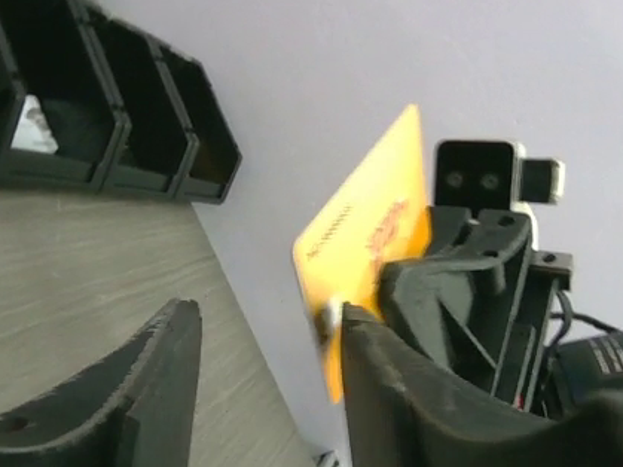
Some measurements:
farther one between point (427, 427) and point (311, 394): Point (311, 394)
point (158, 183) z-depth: 599 millimeters
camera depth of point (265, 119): 747 millimeters
